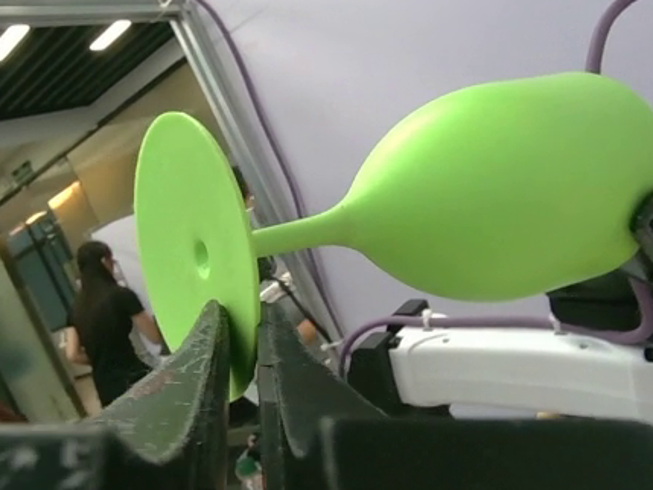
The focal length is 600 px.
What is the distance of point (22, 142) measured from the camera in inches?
162.48

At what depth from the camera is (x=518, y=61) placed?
682 mm

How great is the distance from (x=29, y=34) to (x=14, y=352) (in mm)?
2816

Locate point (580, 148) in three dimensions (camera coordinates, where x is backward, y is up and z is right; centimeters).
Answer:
(-18.5, 2.9, 7.5)

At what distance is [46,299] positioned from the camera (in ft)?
15.422

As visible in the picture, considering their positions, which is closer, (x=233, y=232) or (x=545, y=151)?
(x=233, y=232)

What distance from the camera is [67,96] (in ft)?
13.815

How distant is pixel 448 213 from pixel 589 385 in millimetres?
264

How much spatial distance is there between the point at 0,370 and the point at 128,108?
243.2cm

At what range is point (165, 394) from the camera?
0.086m

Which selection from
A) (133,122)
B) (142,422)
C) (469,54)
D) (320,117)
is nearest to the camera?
(142,422)

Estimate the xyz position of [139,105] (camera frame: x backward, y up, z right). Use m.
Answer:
(-4.296, 1.037, -1.394)

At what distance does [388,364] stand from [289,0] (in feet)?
1.768

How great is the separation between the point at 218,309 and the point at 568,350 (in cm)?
31.5

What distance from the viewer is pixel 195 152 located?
0.132m

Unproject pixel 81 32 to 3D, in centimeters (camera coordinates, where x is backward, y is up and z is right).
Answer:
(-341.6, 127.9, -147.3)

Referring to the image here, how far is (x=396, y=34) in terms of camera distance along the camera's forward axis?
2.417ft

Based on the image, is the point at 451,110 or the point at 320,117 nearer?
the point at 451,110

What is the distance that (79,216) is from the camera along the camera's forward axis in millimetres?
4600

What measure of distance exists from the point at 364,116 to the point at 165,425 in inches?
29.50

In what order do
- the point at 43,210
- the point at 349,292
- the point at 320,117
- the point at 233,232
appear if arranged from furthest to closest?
the point at 43,210, the point at 349,292, the point at 320,117, the point at 233,232

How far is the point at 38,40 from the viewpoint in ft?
10.591

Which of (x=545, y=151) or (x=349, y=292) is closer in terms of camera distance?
(x=545, y=151)
